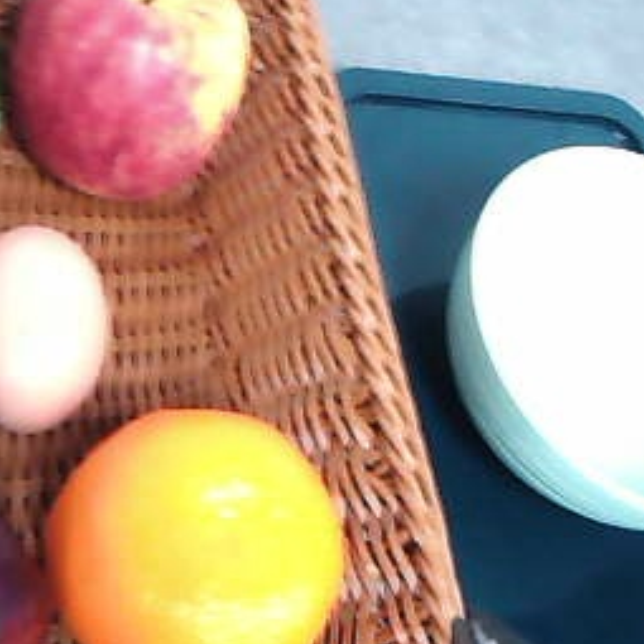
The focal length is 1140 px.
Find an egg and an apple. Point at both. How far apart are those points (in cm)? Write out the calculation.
Egg: pixel (29, 329), depth ≈ 31.0 cm
Apple: pixel (130, 66), depth ≈ 32.4 cm
Offset across the image ≈ 7.9 cm
Depth offset = 32.4 − 31.0 = 1.4 cm
Distance = √(offset across the image² + depth offset²) = √(7.9² + 1.4²) = 8.0 cm
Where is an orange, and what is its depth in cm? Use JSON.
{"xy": [195, 556], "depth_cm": 27.7}
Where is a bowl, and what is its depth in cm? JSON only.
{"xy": [642, 339], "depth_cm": 43.2}
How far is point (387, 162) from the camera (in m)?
0.45
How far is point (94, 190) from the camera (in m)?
0.36
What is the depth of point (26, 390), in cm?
31.0
